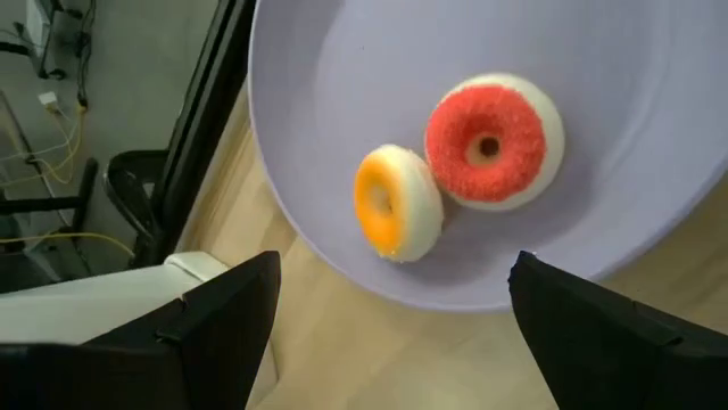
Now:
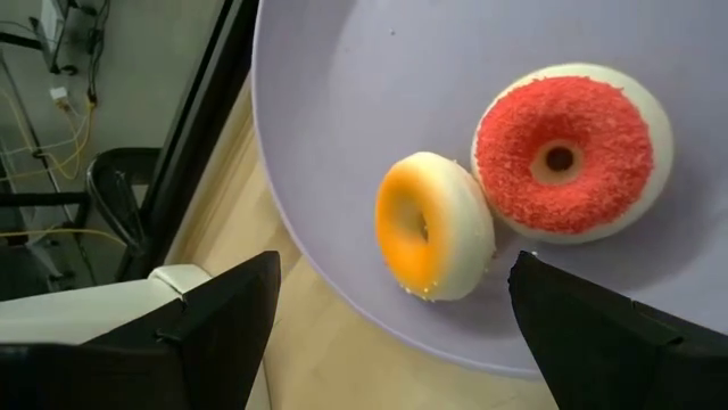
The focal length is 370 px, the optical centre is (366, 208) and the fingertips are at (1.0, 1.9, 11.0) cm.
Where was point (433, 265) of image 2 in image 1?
[397, 233]
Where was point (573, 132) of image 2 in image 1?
[492, 127]
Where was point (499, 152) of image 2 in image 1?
[441, 143]
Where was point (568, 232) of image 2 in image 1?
[492, 201]
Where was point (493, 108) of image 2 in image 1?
[436, 109]
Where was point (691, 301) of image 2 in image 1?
[581, 247]
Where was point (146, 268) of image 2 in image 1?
[159, 256]
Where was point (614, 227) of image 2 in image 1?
[528, 195]
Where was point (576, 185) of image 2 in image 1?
[496, 165]
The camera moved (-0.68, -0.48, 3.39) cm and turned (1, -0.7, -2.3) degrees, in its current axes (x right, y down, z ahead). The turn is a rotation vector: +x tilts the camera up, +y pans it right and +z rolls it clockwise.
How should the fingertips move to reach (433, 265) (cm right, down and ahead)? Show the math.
Match in image 1: (397, 233)
Lens distortion: small
With the camera's turn undone = (397, 233) rotated by (-1, 0.7, 2.3) degrees = (400, 241)
Shift in x = 400 - 433 = -33 px
Pixels from centre = 400 - 366 = 34 px
Depth = (focal length · move right - pixels from centre · move ahead) / shift = (370 · (-0.68) - 34 · 3.39) / (-33) = (-251.6 - 115.26) / (-33) = -366.86 / (-33) = 11.1 cm
Right of the camera = (x - centre x) · depth / focal length = (433 - 366) · 11.1 / 370 = 2.0 cm
Down from the camera = (y - centre y) · depth / focal length = (265 - 208) · 11.1 / 370 = 1.7 cm
From the fingertips = (right, down, depth) - fingertips = (2.0, 1.7, 11.1) - (1.0, 1.9, 11.0) = (1.0, -0.2, 0.1) cm
Would the fingertips close on that exact spot? yes
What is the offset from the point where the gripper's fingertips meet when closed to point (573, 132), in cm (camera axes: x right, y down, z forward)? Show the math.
Match in image 1: (492, 127)
Lens distortion: small
With the camera's turn undone = (492, 127) rotated by (-1, 0.7, 2.3) degrees = (500, 139)
Shift in x = 500 - 573 = -73 px
Pixels from centre = 500 - 366 = 134 px
Depth = (focal length · move right - pixels from centre · move ahead) / shift = (370 · (-0.68) - 134 · 3.39) / (-73) = (-251.6 - 454.26) / (-73) = -705.86 / (-73) = 9.7 cm
Right of the camera = (x - centre x) · depth / focal length = (573 - 366) · 9.7 / 370 = 5.4 cm
Down from the camera = (y - centre y) · depth / focal length = (132 - 208) · 9.7 / 370 = -2.0 cm
From the fingertips = (right, down, depth) - fingertips = (5.4, -2.0, 9.7) - (1.0, 1.9, 11.0) = (4.4, -3.9, -1.3) cm
Would the fingertips close on that exact spot? no
